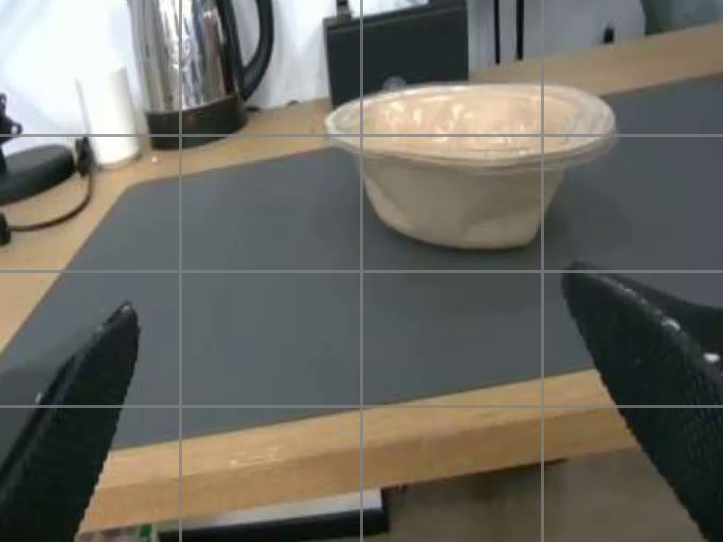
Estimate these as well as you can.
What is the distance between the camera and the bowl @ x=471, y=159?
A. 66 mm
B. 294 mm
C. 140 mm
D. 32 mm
B.
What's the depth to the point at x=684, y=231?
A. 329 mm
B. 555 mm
A.
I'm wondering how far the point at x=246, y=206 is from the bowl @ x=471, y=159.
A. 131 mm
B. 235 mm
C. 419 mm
B.
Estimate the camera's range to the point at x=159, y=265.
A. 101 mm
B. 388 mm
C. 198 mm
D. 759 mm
B.
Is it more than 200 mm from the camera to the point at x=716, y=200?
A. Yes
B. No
A.
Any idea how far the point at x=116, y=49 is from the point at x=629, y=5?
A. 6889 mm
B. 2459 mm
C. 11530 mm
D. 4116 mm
B.
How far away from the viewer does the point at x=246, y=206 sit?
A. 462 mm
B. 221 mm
A.
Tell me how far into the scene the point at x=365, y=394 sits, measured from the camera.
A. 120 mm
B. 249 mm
B.
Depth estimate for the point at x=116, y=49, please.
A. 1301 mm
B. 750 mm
B.
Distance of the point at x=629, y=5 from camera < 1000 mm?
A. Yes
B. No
B.
